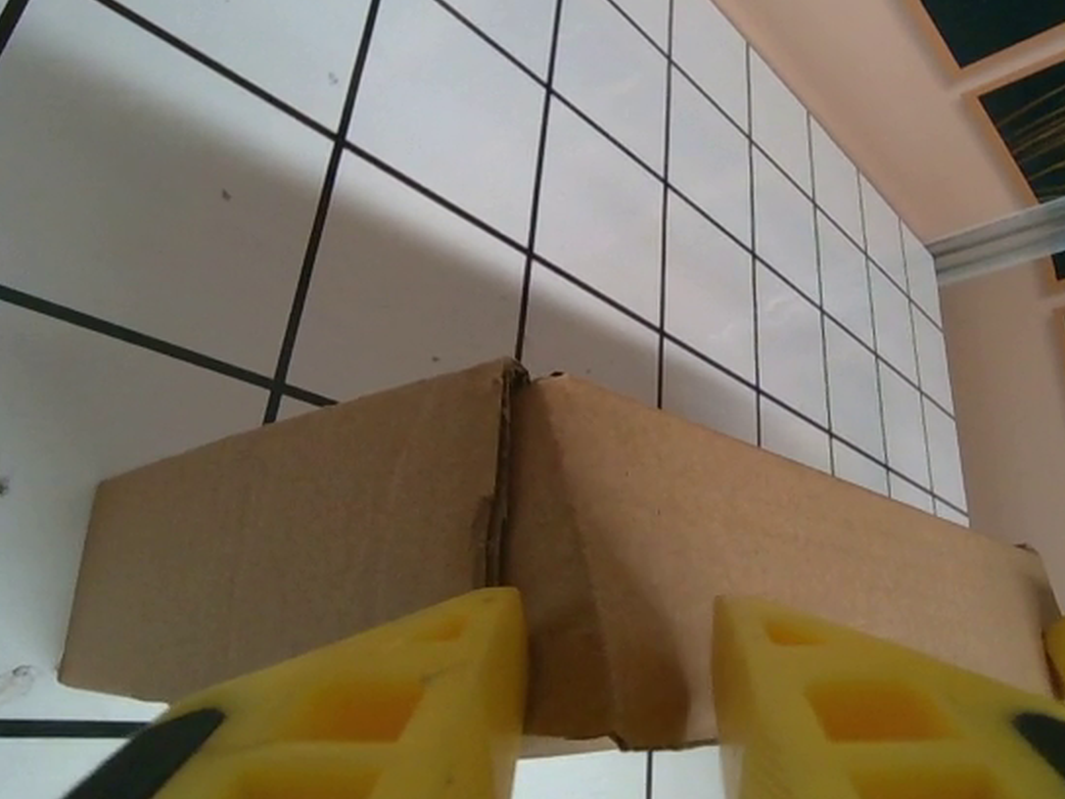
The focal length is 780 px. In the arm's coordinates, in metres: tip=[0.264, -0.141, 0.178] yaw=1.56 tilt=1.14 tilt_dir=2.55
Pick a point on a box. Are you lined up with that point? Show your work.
Box: pixel (253, 549)
Spot straight below the gripper: (616, 631)
Error right in the picture ≈ -0.009 m
Error up in the picture ≈ 0.016 m
Picture right, in the arm's axes = (cos(yaw), sin(yaw)) = (cos(1.56), sin(1.56)) = (0.011, 1.000)
Picture up, in the arm's axes = (-sin(yaw), cos(yaw)) = (-1.000, 0.011)
Move = error right × picture right + error up × picture up = -0.009 × (0.011, 1.000) + 0.016 × (-1.000, 0.011) = (-0.016, -0.009) m
New position = tip + move = (0.264, -0.141) + (-0.016, -0.009) = (0.248, -0.150) m
Distance to move = √((-0.016)² + (-0.009)²) = 0.018 m
Lined up (within 0.02 m)? 0.018 < 0.02, so yes
